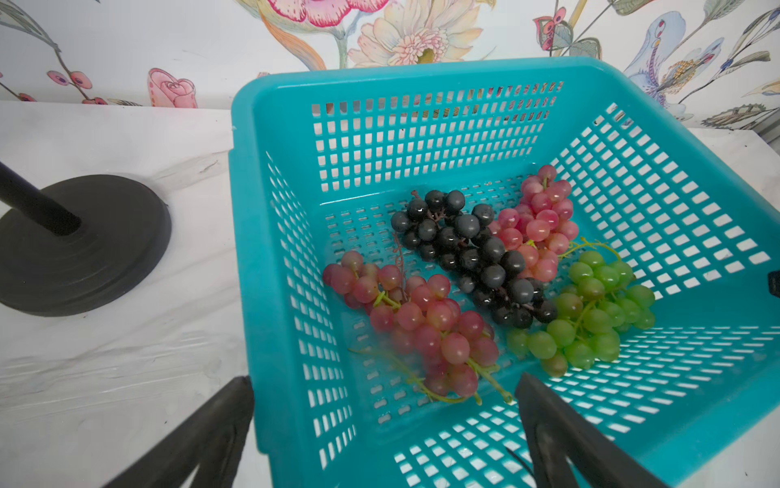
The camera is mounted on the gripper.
Seen from the wrist camera, the teal basket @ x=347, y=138 is offset from the fingertips by 0.030 m to the left.
Counting only the direction the gripper points, the black stand @ x=85, y=232 is ahead of the jaw tips by 0.121 m.
The along-axis distance from the fingertips to the teal basket works out to 0.160 m.
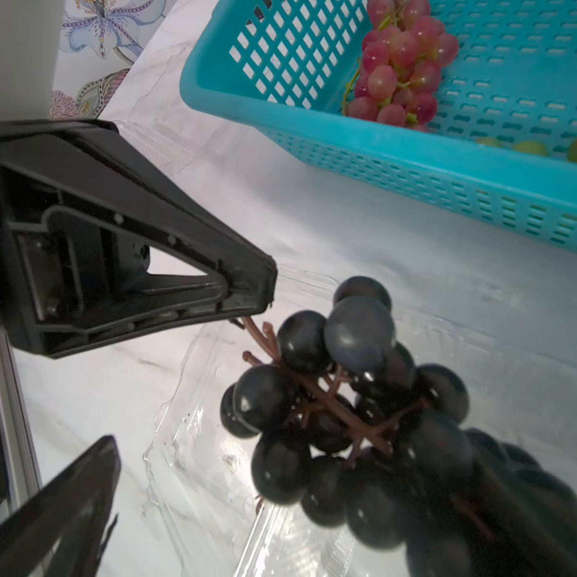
Seen from the wrist camera, the teal basket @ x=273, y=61 is offset from the fingertips by 0.006 m to the left.
Counting only the direction the gripper points, the teal basket is ahead of the jaw tips by 0.236 m.
